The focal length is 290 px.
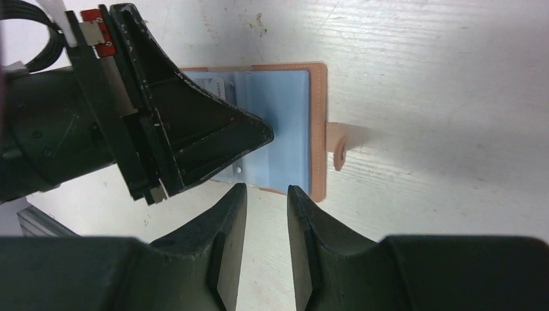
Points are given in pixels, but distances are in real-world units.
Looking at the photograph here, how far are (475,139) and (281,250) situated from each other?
177 millimetres

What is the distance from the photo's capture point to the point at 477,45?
15.0 centimetres

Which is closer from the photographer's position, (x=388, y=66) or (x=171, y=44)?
(x=388, y=66)

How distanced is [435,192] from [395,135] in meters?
0.045

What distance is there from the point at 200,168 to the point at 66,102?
0.251 ft

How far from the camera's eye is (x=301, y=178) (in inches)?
8.96

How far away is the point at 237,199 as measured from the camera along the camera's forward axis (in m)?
0.115

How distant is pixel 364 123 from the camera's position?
19.1cm

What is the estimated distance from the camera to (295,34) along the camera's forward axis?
0.196 metres

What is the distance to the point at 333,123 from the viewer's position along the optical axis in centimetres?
20.2

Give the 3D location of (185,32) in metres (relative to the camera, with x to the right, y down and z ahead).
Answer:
(-0.077, -0.105, 0.242)

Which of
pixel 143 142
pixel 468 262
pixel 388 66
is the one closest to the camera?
pixel 468 262

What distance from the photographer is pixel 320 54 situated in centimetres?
19.2

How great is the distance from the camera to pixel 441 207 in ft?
0.602

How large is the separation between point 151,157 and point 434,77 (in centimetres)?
16.6

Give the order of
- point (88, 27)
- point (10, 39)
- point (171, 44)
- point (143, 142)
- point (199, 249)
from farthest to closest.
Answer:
point (10, 39) → point (171, 44) → point (143, 142) → point (88, 27) → point (199, 249)

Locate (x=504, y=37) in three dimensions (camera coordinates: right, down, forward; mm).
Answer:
(117, -60, 144)

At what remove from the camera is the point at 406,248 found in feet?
0.107

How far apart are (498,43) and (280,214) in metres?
0.188

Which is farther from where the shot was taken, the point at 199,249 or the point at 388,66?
the point at 388,66

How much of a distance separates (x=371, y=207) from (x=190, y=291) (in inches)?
6.93

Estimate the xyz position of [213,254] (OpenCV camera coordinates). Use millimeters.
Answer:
(-14, 23, 65)

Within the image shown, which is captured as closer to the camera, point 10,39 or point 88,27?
point 88,27
